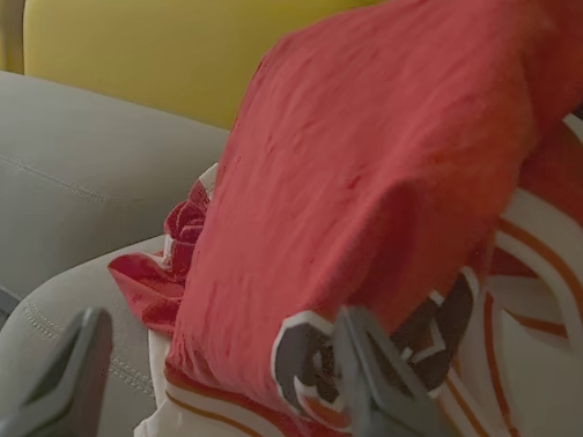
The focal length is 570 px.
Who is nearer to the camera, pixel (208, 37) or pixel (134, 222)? pixel (134, 222)
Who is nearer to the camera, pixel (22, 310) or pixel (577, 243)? pixel (577, 243)
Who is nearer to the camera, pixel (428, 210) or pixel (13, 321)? pixel (428, 210)
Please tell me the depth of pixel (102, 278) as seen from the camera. ~0.536 m
